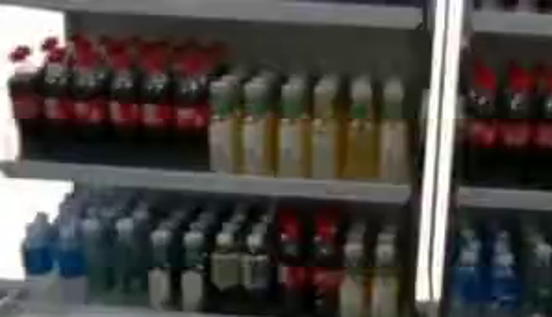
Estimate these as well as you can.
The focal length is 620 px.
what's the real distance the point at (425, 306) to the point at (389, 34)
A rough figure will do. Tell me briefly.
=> Estimated: 0.7 m.
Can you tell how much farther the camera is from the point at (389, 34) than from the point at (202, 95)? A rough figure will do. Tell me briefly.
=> Roughly 0.2 m farther from the camera.
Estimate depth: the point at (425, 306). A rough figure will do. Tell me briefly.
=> Close to 1.2 m.
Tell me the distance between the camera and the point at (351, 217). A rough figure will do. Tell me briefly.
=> It's about 1.5 m away.
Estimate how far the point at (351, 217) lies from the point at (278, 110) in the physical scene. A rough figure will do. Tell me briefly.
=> Somewhere around 0.3 m.
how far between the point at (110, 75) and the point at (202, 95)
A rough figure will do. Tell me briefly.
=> About 0.2 m.
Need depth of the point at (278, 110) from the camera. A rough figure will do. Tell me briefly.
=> Somewhere near 1.4 m.
